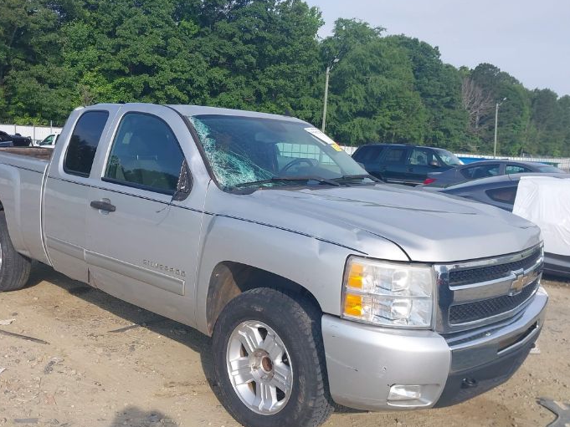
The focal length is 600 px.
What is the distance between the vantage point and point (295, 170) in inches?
172

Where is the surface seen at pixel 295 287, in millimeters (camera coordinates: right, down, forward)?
(61, 419, 3401)

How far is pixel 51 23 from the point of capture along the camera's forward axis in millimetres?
45688

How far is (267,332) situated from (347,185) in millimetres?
1352

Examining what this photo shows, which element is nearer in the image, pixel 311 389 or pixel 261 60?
pixel 311 389

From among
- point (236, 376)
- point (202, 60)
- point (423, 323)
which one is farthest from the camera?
point (202, 60)

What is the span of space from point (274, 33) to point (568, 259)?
154 feet

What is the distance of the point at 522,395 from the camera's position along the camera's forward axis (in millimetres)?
4320

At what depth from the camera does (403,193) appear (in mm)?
4283

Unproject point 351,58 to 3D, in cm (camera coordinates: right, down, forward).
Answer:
(656, -1550, 6040)

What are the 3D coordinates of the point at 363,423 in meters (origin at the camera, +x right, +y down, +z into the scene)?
(0.50, 1.34, 3.81)

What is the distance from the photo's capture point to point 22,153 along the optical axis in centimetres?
663

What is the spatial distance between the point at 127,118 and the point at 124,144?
0.70ft

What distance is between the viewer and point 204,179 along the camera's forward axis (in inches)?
153

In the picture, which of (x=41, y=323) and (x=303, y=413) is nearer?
(x=303, y=413)

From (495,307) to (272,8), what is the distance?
5247 centimetres

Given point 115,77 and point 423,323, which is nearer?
point 423,323

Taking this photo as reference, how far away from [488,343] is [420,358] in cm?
51

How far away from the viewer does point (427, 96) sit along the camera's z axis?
80.8m

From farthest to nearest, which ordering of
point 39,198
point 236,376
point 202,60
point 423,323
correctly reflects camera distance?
point 202,60 → point 39,198 → point 236,376 → point 423,323

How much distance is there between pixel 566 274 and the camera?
24.3 ft

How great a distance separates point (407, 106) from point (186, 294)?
66.8 metres

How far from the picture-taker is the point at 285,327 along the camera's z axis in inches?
127
